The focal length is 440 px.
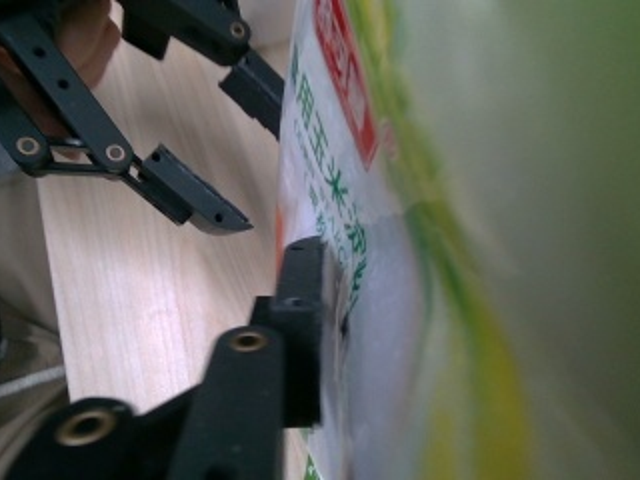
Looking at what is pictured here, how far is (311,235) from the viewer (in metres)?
0.115

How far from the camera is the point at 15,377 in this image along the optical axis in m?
0.296

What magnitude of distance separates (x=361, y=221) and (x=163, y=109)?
7.92 inches

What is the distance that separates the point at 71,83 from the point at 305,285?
10.1 cm

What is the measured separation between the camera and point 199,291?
205 millimetres

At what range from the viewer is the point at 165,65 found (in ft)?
0.868

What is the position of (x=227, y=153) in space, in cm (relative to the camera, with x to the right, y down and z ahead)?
(-5.1, -4.7, 23.6)

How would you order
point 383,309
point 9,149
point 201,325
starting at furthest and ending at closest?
point 201,325
point 9,149
point 383,309

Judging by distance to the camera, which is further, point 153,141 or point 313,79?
point 153,141

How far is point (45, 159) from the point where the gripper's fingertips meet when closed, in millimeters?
93

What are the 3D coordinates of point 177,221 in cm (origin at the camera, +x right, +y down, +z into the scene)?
(-5.0, -0.7, 15.0)

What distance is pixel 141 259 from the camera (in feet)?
0.701

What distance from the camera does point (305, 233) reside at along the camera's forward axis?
0.394 ft

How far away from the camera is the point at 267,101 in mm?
158

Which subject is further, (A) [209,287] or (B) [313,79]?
(A) [209,287]

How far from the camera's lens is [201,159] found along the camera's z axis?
0.236 metres

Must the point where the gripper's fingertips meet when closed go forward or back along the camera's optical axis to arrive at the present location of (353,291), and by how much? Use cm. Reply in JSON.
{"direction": "back", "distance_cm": 2.3}

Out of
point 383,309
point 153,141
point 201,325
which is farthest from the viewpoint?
point 153,141

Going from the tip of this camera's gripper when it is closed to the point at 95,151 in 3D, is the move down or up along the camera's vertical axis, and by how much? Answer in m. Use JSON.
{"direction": "up", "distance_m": 0.035}

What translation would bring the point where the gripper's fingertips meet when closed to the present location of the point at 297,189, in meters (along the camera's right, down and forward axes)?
(-0.014, -0.023, 0.012)

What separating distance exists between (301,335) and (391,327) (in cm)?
1.7

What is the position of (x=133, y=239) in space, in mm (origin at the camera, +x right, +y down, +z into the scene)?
(-95, 0, 218)

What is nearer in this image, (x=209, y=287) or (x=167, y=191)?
(x=167, y=191)

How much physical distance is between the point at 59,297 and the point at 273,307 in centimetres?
17.7

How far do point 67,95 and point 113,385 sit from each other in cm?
12.5

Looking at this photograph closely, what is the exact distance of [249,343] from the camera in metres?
0.067

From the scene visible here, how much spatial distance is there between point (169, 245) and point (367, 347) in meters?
0.159
